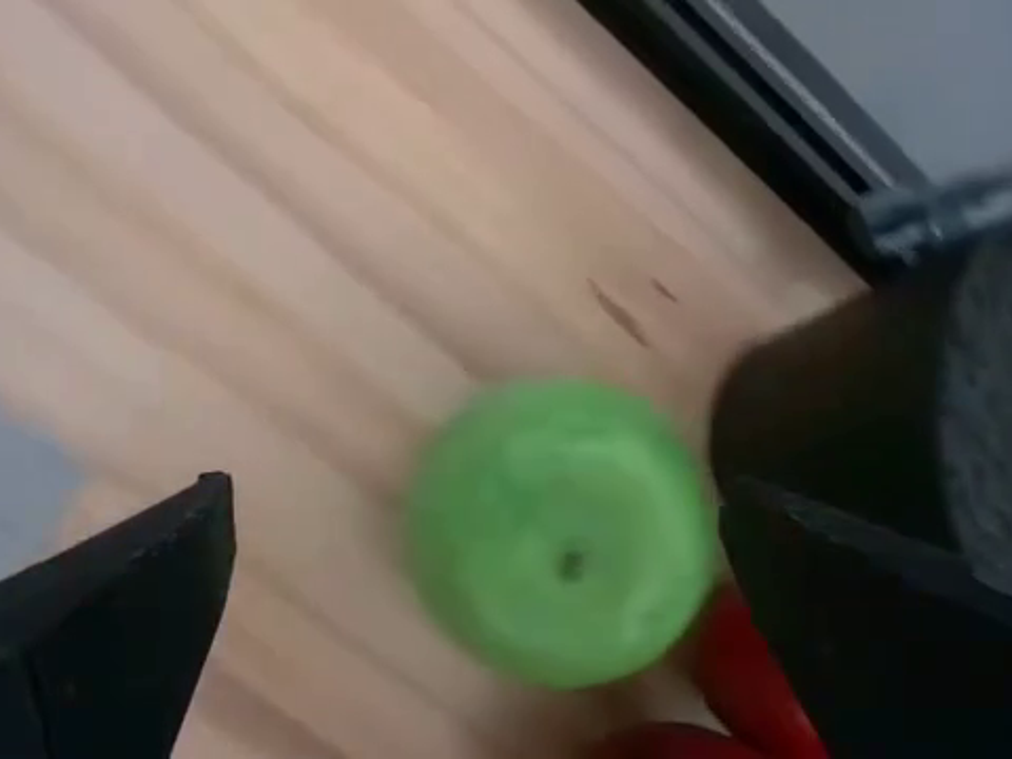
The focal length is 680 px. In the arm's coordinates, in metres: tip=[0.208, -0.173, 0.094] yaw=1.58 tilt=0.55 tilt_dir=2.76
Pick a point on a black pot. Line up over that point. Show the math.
Black pot: at (937, 380)
Going straight down, the gripper lands at: (419, 496)
Gap right in the image ≈ 0.109 m
Gap up in the image ≈ 0.025 m
Image right, in the arm's axes = (cos(yaw), sin(yaw)) = (cos(1.58), sin(1.58)) = (-0.009, 1.000)
Image up, in the arm's axes = (-sin(yaw), cos(yaw)) = (-1.000, -0.009)
Move = gap right × image right + gap up × image up = 0.109 × (-0.009, 1.000) + 0.025 × (-1.000, -0.009) = (-0.026, 0.109) m
New position = tip + move = (0.208, -0.173) + (-0.026, 0.109) = (0.182, -0.064) m
Length of the move = √((-0.026)² + 0.109²) = 0.112 m
Lined up to begin with (within 0.02 m)? 0.112 ≥ 0.02, so no
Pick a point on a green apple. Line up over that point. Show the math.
Green apple: at (557, 526)
Going straight down, the gripper lands at: (419, 496)
Gap right in the image ≈ 0.027 m
Gap up in the image ≈ -0.006 m
Image right, in the arm's axes = (cos(yaw), sin(yaw)) = (cos(1.58), sin(1.58)) = (-0.009, 1.000)
Image up, in the arm's axes = (-sin(yaw), cos(yaw)) = (-1.000, -0.009)
Move = gap right × image right + gap up × image up = 0.027 × (-0.009, 1.000) + (-0.006) × (-1.000, -0.009) = (0.006, 0.027) m
New position = tip + move = (0.208, -0.173) + (0.006, 0.027) = (0.214, -0.146) m
Length of the move = √(0.006² + 0.027²) = 0.028 m
Lined up to begin with (within 0.02 m)? 0.028 ≥ 0.02, so no
